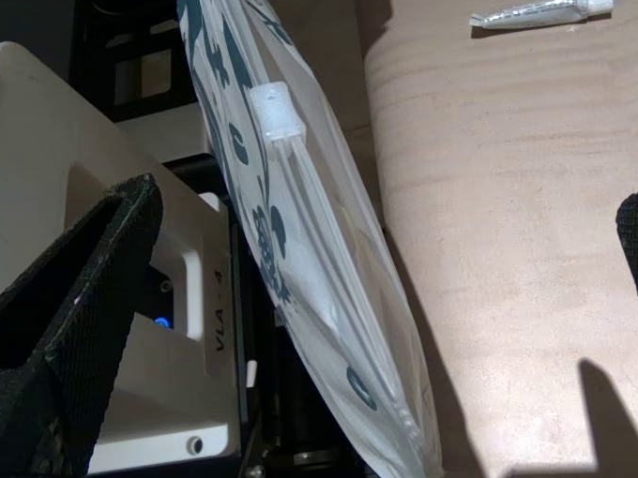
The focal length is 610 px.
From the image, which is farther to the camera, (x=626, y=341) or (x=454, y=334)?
(x=454, y=334)

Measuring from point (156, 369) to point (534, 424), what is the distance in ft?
0.64

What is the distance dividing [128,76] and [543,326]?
1.446 ft

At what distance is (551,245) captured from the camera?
279 mm

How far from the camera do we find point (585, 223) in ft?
0.91

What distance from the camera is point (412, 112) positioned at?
0.33m

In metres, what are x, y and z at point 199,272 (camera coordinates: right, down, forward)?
(-0.080, 0.022, 0.414)

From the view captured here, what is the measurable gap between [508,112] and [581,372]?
0.442 feet

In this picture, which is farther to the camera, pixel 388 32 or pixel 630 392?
pixel 388 32

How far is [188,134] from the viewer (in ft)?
1.62

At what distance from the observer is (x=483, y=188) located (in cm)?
30.0

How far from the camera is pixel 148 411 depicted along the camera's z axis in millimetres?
346

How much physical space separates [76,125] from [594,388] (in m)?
0.27

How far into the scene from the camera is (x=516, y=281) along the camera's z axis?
279 mm

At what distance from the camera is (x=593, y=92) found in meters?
0.30

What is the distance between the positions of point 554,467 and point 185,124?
0.38m

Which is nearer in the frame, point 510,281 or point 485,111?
point 510,281

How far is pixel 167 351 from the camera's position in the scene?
349 mm

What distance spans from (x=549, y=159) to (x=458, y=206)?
0.164 feet

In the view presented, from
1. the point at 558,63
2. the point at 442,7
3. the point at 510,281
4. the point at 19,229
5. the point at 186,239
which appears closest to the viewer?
the point at 19,229

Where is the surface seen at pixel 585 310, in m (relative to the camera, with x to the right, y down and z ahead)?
(0.118, 0.032, 0.264)

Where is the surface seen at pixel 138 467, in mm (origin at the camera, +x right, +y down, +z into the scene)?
(-121, 153, 415)

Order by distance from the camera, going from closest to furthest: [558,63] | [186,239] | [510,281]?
[510,281], [558,63], [186,239]
